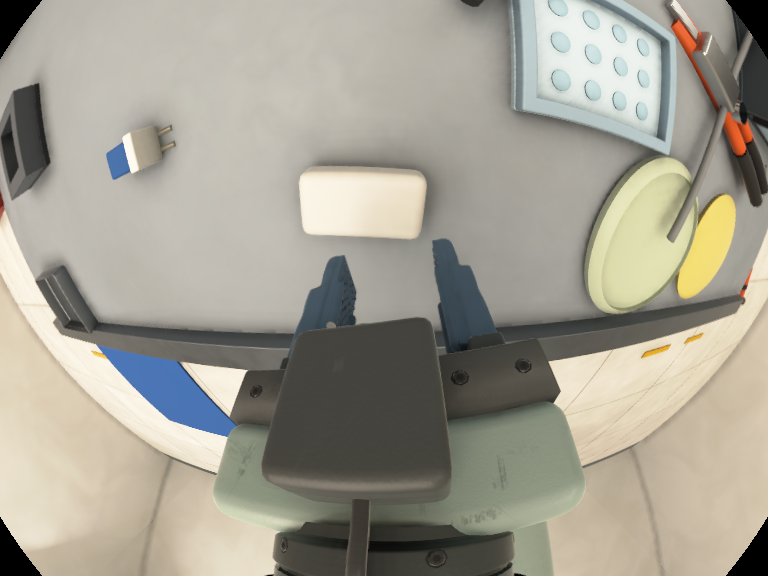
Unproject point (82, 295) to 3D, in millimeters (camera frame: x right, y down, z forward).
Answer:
(-586, 15, 284)

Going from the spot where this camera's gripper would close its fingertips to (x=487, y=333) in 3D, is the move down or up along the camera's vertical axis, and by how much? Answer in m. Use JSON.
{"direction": "down", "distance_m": 0.028}

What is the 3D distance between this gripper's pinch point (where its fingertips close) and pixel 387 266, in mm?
87

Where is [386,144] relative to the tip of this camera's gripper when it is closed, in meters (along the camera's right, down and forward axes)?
(-0.003, -0.093, 0.021)

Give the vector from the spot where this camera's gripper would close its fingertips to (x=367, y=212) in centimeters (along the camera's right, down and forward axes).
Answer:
(-1.6, -4.0, 2.4)

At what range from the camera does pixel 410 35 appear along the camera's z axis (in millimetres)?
126

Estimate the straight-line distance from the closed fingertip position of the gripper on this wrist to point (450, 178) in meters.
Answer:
0.093

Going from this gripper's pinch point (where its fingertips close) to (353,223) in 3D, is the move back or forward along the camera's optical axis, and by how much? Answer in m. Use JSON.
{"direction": "forward", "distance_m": 0.029}

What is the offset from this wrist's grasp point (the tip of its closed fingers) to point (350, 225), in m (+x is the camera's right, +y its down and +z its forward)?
(-0.029, -0.032, 0.030)

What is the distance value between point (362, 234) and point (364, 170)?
0.047 metres

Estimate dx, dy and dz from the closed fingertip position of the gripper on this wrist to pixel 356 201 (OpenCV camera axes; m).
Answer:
(-0.023, -0.047, 0.019)

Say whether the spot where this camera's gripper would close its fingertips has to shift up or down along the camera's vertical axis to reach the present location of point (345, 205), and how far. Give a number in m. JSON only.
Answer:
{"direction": "up", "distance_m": 0.045}

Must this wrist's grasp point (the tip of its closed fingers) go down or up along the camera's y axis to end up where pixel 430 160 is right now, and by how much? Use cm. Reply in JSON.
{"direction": "up", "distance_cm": 8.4}

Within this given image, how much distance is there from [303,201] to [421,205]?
0.083m

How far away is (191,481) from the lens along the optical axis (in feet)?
4.204

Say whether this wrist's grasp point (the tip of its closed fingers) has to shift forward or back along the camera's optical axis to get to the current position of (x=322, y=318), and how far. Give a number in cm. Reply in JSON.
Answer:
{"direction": "back", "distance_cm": 4.6}

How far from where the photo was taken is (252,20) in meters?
0.110

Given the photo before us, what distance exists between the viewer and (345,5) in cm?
11.1

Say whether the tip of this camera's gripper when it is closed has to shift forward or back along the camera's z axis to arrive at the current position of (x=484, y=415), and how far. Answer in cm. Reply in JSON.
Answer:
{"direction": "back", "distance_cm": 10.1}

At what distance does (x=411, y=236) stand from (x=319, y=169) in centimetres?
8.2
